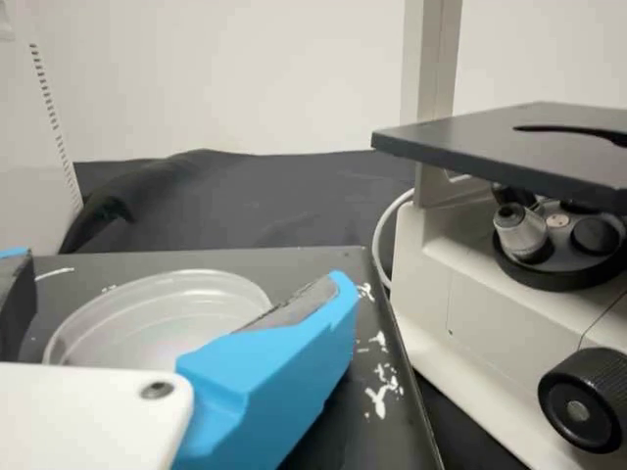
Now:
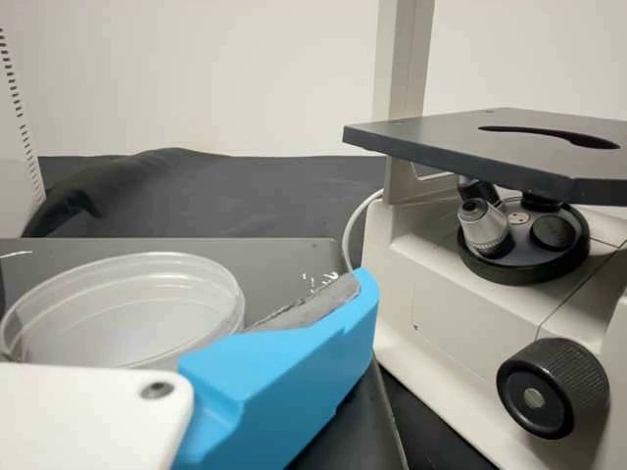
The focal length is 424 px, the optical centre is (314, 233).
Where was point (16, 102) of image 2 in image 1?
[51, 114]
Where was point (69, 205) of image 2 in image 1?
[105, 212]
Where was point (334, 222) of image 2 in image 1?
[363, 223]
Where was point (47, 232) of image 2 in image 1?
[87, 239]
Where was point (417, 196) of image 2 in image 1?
[449, 198]
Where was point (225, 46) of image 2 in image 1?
[249, 46]
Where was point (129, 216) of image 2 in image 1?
[163, 221]
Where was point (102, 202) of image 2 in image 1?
[136, 207]
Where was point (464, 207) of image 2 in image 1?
[501, 213]
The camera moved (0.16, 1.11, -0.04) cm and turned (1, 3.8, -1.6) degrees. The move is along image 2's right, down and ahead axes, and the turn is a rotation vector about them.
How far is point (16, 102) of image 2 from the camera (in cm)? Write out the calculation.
In image 1: (51, 114)
Lens distortion: small
Without the rotation = (51, 114) rotated by (-1, -3.8, 1.6) degrees = (15, 109)
Shift in y = 109 − 102 = 7 px, too small to triangulate
Estimated depth ≈ 58.6 cm
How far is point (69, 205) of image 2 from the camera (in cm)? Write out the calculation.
In image 1: (105, 212)
Lens distortion: small
Without the rotation = (105, 212) rotated by (-1, -3.8, 1.6) degrees = (70, 212)
Shift in y = 212 − 205 = 7 px, too small to triangulate
Estimated depth ≈ 65.4 cm
